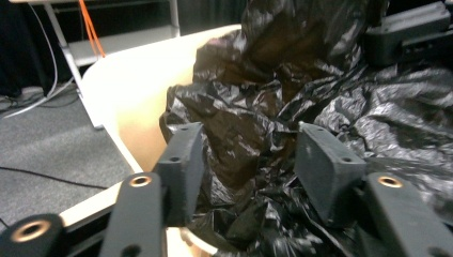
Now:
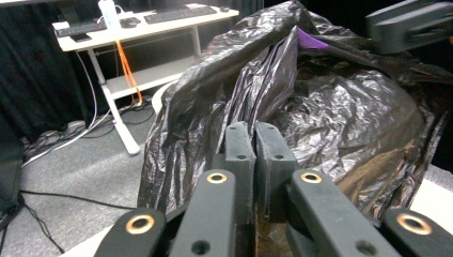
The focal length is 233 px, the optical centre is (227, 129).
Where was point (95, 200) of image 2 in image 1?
[52, 176]
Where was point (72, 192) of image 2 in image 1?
[25, 166]
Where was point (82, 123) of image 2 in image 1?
[40, 90]
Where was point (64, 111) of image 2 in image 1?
[17, 75]
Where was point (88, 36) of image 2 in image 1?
out of view
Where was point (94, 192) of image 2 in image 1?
[52, 167]
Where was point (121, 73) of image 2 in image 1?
[85, 37]
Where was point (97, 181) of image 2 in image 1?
[56, 155]
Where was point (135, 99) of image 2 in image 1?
hidden
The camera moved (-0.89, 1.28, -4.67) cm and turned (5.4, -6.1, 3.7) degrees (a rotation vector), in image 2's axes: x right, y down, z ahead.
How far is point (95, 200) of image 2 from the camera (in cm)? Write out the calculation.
Match in image 1: (52, 176)
Lens distortion: small
With the camera's turn undone = (52, 176) rotated by (-5.4, 6.1, -3.7) degrees = (88, 205)
Disparity in x = 88 - 95 = -7 px, too small to triangulate
Depth by eye ~ 125.0 cm
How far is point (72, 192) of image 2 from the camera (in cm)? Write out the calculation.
Match in image 1: (25, 166)
Lens distortion: small
With the camera's turn undone = (25, 166) rotated by (-5.4, 6.1, -3.7) degrees = (65, 197)
Disparity in x = 65 - 72 = -7 px, too small to triangulate
Depth by eye ~ 130.4 cm
